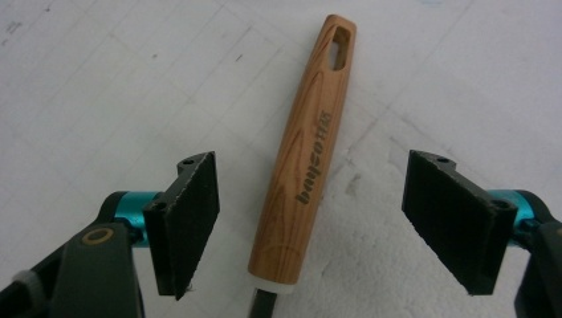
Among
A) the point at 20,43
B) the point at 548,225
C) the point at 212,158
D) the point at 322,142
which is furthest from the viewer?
the point at 20,43

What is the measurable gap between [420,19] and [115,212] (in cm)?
15.3

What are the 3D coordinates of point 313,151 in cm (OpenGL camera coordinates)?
(1.4, 0.3, -11.6)

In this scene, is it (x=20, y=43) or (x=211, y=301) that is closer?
(x=211, y=301)

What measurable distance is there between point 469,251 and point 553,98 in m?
0.110

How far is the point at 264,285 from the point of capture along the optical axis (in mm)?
110

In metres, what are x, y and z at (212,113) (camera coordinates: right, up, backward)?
(-0.033, 0.023, -0.141)

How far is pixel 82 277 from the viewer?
50 millimetres

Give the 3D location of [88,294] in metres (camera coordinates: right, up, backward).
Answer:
(-0.031, -0.022, -0.046)

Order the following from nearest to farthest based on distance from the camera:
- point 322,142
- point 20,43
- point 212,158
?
point 212,158 → point 322,142 → point 20,43

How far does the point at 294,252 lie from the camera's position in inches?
4.35

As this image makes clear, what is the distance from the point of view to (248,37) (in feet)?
0.472

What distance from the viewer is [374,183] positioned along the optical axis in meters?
0.132

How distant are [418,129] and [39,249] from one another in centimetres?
18.7

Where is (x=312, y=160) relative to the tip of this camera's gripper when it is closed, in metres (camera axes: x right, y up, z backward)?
(0.004, 0.008, -0.003)

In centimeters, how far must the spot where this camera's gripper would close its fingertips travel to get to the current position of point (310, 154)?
1.1

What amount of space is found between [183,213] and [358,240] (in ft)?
0.280

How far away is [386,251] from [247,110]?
91 mm

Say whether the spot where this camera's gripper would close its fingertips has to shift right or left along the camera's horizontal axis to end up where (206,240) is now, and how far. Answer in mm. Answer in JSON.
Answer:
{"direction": "left", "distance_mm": 32}

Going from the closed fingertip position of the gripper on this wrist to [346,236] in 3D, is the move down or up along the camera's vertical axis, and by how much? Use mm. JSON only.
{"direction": "down", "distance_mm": 26}

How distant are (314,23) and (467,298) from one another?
5.67 inches

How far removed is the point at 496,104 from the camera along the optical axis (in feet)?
0.432

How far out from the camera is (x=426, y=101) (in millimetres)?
134

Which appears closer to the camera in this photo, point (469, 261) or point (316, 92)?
point (469, 261)

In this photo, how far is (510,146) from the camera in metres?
0.129

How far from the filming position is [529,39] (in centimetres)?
13.4
